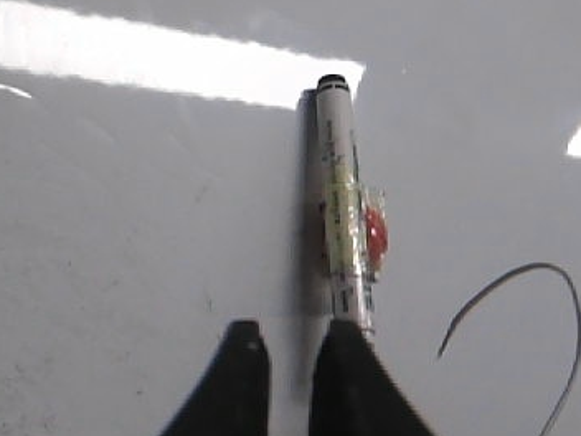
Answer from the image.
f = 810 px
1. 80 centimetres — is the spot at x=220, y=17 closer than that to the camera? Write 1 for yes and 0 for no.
1
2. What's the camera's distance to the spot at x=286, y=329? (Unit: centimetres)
31.0
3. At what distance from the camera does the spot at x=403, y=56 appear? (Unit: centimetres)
37.3
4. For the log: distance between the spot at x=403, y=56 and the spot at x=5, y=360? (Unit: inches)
8.5
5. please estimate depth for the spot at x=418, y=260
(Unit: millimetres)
349
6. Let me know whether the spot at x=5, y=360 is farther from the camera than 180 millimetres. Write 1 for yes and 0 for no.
1
